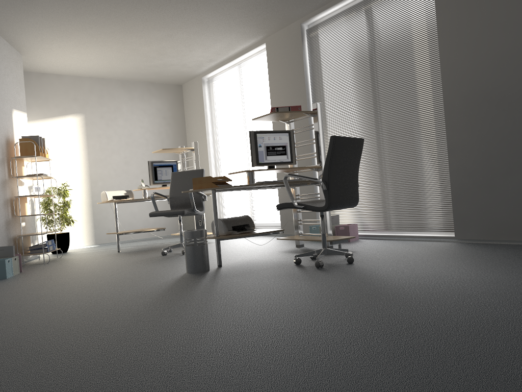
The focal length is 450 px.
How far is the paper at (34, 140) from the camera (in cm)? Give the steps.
Opposite edges: (19, 142), (42, 142)
True span ≈ 30.5 cm
Span in the image = 42 − 19 = 23 px
Depth = focal length × true span / span in the image = 450 × 30.5 / 23 = 596.7 cm
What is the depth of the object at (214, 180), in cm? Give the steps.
Opposite edges: (192, 180), (231, 180)
True span ≈ 37.7 cm
Span in the image = 231 − 192 = 39 px
Depth = focal length × true span / span in the image = 450 × 37.7 / 39 = 435.0 cm
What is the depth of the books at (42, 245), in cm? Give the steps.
Opposite edges: (30, 252), (55, 243)
True span ≈ 35.4 cm
Span in the image = √((55 − 30)² + (252 − 243)²) = 27 px
Depth = focal length × true span / span in the image = 450 × 35.4 / 27 = 590.0 cm
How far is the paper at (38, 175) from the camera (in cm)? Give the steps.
Opposite edges: (25, 175), (48, 178)
True span ≈ 31.7 cm
Span in the image = √((48 − 25)² + (178 − 175)²) = 23 px
Depth = focal length × true span / span in the image = 450 × 31.7 / 23 = 620.2 cm
